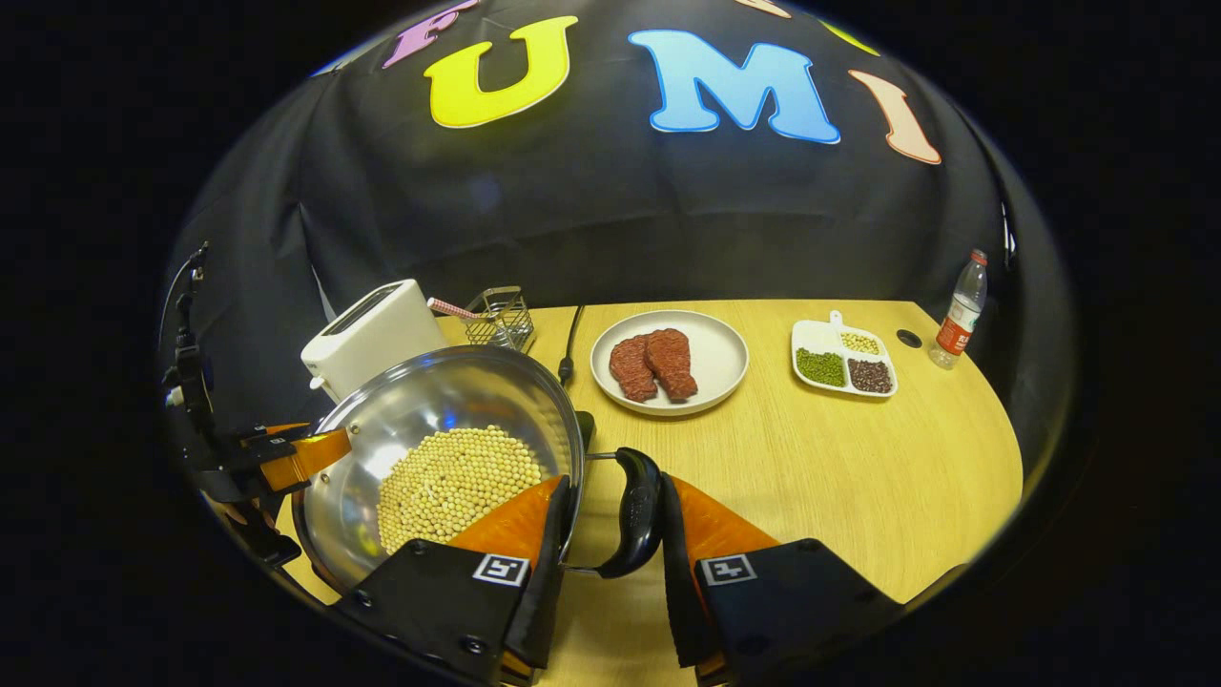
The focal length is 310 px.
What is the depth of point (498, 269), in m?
0.603
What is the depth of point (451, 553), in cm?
6.4
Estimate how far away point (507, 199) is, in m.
0.501
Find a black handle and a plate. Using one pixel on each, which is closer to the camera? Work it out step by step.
Black handle: at (642, 492), depth ~ 11.9 cm
Plate: at (718, 346), depth ~ 42.9 cm
Depths: 11.9 < 42.9
Answer: black handle
